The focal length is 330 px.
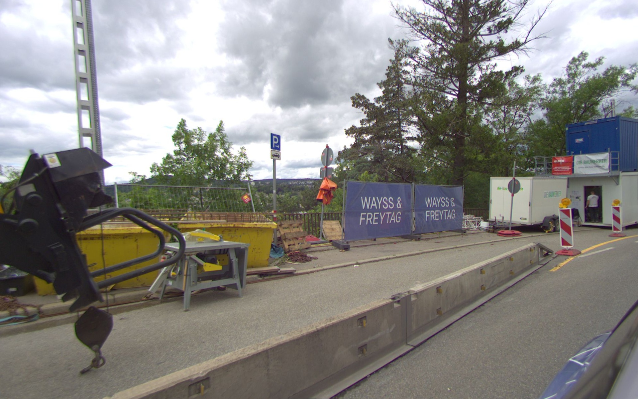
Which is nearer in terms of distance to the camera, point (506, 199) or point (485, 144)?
point (506, 199)

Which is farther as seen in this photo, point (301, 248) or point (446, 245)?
point (446, 245)

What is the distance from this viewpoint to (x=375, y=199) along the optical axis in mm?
10655

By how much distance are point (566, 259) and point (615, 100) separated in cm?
1987

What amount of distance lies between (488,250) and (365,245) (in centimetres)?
357

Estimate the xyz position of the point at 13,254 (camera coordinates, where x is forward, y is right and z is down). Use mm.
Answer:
(2435, -2226, 415)

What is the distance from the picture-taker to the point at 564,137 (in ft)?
75.5

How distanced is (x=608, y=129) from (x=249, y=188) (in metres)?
19.1

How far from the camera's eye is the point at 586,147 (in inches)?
721

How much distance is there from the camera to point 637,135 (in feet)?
58.5

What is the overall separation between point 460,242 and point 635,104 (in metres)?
29.4

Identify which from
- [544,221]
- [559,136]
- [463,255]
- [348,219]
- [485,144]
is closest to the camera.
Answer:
[463,255]

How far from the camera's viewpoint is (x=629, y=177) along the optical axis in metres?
17.4

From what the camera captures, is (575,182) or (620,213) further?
(575,182)

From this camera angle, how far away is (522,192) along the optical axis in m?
14.7

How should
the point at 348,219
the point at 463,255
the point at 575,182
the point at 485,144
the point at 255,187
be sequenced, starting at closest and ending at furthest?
the point at 463,255 < the point at 348,219 < the point at 255,187 < the point at 485,144 < the point at 575,182

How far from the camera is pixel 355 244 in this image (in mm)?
10228

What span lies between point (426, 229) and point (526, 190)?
574 cm

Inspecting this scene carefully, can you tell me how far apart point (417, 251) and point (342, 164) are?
109 ft

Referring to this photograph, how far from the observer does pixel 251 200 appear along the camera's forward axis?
1128cm

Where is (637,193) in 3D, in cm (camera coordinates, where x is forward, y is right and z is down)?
(1777, 1736, -12)

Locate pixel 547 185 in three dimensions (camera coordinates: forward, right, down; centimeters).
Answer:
(1494, 1052, -46)

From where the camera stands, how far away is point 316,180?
172ft
